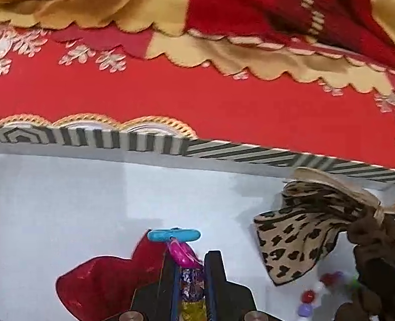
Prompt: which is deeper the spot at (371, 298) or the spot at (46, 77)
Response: The spot at (46, 77)

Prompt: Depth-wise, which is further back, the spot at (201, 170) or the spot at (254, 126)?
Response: The spot at (254, 126)

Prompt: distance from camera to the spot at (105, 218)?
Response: About 18.0 cm

